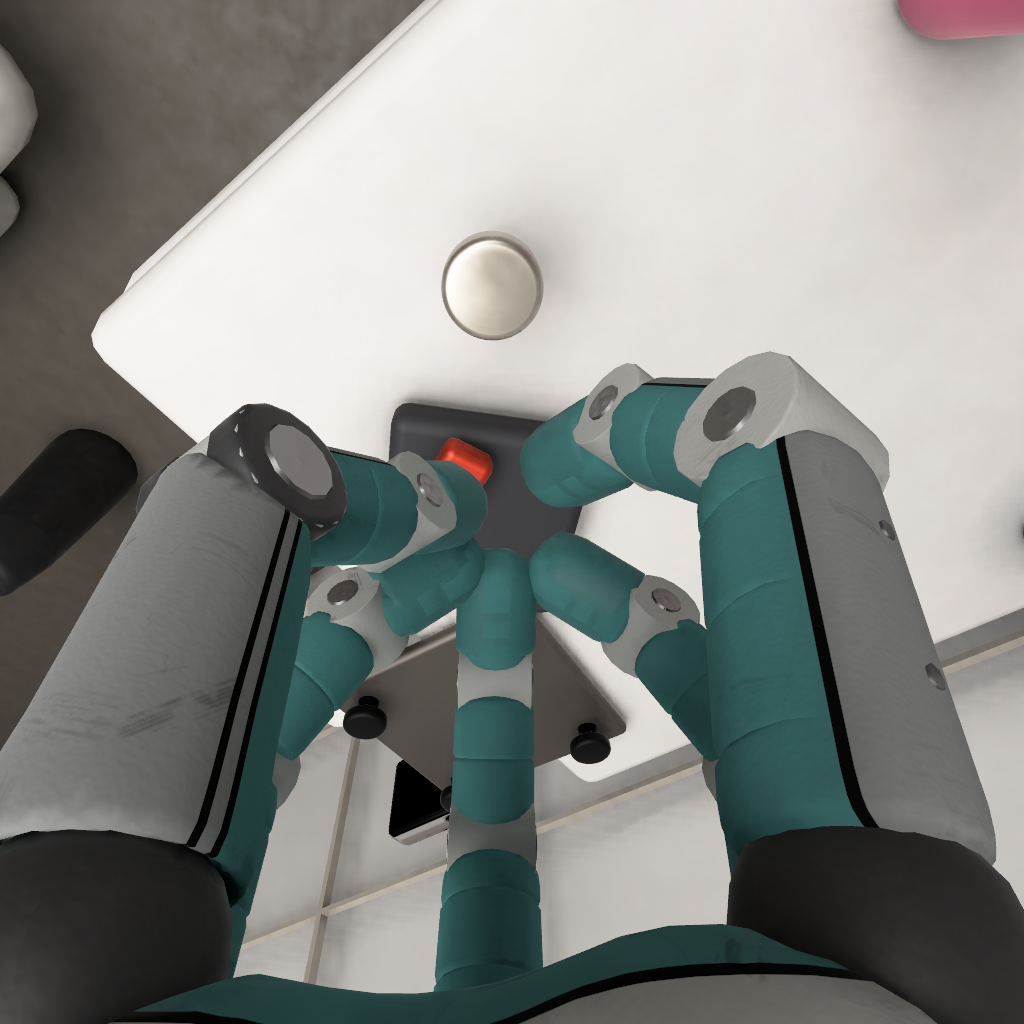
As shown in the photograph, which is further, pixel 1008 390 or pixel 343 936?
pixel 343 936

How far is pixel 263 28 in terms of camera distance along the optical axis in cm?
98.5

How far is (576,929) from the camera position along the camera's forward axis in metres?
0.618

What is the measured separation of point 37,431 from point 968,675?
1.701 m

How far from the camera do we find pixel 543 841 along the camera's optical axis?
705 mm

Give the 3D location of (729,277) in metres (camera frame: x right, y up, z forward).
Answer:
(0.124, 0.134, 0.354)

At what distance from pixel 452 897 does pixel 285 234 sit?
328 millimetres

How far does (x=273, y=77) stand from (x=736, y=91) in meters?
1.014

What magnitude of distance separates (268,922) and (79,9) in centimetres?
139.8

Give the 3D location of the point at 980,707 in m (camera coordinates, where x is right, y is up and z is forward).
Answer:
(0.411, -0.172, 0.545)

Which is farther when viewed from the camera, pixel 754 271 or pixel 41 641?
pixel 41 641

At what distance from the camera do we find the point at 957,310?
37.1 cm

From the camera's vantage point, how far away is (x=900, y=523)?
1.516 ft

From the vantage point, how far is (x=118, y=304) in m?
0.359

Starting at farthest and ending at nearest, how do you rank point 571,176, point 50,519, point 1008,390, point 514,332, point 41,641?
point 41,641 > point 50,519 > point 1008,390 > point 571,176 > point 514,332

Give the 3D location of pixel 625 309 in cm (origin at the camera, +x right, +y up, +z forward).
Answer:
(6.6, 11.8, 36.2)

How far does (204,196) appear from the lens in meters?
1.118

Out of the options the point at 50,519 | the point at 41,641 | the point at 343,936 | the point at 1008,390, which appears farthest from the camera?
the point at 41,641

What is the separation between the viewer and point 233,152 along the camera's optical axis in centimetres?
108.0

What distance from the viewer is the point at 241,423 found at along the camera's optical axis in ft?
0.231

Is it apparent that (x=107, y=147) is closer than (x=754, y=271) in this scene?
No

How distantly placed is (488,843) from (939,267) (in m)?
0.398
